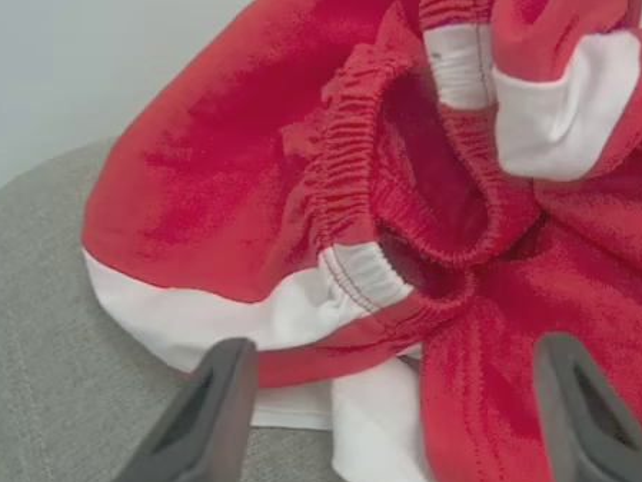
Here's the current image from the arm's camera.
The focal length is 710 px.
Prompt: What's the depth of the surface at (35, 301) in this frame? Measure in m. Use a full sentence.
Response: Measured from the camera, the surface at (35, 301) is 0.271 m away.

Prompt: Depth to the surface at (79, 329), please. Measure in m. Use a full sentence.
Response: Seen from the camera, the surface at (79, 329) lies at a depth of 0.250 m.

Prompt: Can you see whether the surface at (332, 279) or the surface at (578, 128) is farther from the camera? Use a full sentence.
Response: Looking at the surface at (332, 279) and the surface at (578, 128), the one further back is the surface at (332, 279).

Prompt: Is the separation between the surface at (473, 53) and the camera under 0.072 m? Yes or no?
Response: No.

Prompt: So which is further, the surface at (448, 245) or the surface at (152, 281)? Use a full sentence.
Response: Seen from the camera, of the surface at (448, 245) and the surface at (152, 281) the further one is the surface at (152, 281).

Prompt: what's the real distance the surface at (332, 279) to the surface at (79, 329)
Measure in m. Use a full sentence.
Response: Between the surface at (332, 279) and the surface at (79, 329), the distance is 0.114 m.

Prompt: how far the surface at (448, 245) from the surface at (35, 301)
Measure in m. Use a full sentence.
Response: The real-world distance between the surface at (448, 245) and the surface at (35, 301) is approximately 0.168 m.

